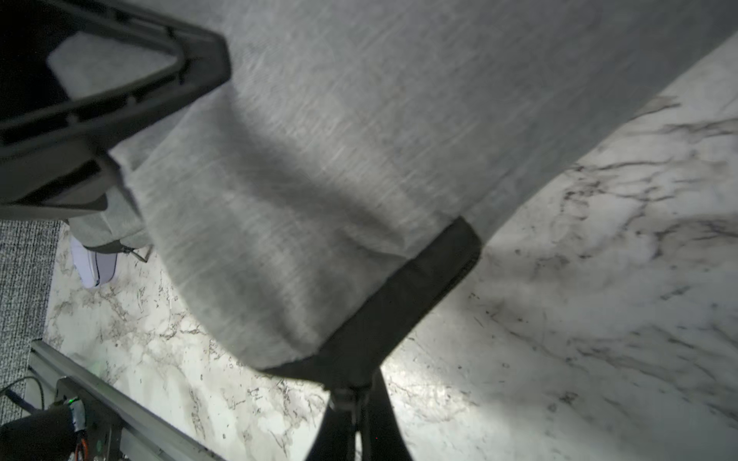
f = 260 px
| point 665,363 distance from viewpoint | 0.100m |
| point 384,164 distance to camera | 0.076m |
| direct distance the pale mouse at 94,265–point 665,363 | 0.537m |
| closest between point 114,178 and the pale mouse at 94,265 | Point 114,178 |
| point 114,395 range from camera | 0.309m |
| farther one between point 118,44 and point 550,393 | Point 550,393 |
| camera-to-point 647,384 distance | 0.102m |
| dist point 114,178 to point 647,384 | 0.203m |
